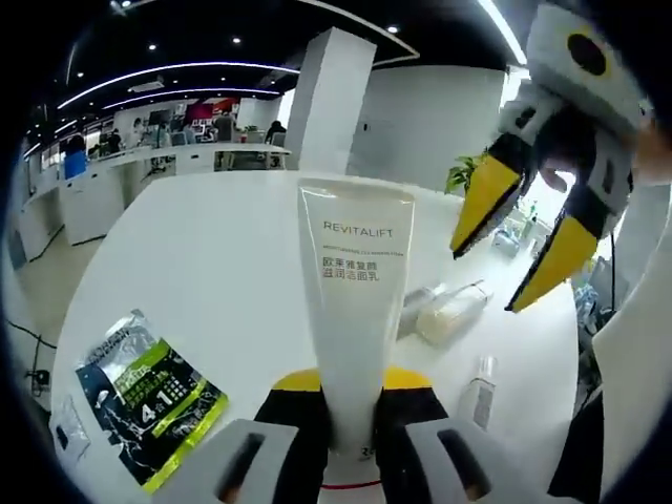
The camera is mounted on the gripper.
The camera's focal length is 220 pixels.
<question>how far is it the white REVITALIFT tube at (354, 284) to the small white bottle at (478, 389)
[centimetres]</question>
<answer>16.5</answer>
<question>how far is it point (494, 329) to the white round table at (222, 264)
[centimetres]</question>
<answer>39.8</answer>
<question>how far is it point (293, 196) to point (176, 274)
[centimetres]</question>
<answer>41.0</answer>
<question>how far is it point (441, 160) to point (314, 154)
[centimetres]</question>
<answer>157.3</answer>
